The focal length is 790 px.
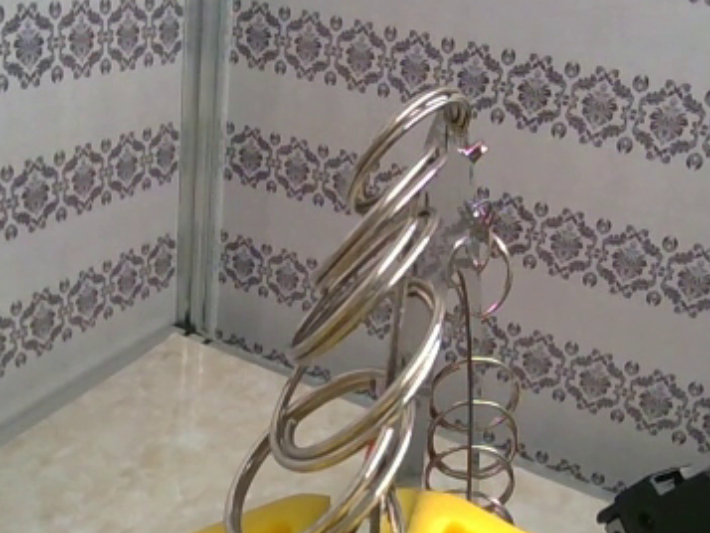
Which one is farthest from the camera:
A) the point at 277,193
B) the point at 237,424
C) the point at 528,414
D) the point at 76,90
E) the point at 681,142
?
the point at 277,193

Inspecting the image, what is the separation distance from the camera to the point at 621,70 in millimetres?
670

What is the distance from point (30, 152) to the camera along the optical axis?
0.69 m

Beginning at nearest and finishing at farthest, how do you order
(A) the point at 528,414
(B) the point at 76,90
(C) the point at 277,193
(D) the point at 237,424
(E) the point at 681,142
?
(E) the point at 681,142 < (B) the point at 76,90 < (D) the point at 237,424 < (A) the point at 528,414 < (C) the point at 277,193

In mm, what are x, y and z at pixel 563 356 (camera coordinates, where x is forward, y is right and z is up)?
(786, 210, -90)

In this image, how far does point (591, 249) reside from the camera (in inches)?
29.01

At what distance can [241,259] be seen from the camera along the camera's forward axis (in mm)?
933

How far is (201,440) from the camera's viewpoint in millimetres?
742

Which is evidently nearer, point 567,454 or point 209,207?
point 567,454

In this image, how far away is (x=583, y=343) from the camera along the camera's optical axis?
77.2cm

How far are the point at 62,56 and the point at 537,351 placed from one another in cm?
53.4

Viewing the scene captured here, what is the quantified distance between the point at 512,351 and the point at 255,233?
321 mm

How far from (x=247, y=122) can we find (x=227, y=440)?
0.34 metres

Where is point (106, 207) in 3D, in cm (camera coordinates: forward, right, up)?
(80.2, -25.5, 6.0)

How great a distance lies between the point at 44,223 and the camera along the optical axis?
2.399 feet

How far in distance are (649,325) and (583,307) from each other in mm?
62

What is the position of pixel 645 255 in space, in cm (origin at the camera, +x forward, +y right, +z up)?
(71.5, 26.6, 1.0)

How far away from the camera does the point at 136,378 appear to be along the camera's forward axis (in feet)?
2.68

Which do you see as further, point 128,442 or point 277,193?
point 277,193

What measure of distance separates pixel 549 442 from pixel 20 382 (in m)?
0.54

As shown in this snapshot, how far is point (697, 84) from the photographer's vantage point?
647mm

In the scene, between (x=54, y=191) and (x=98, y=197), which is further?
(x=98, y=197)

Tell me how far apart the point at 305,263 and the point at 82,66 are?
320mm
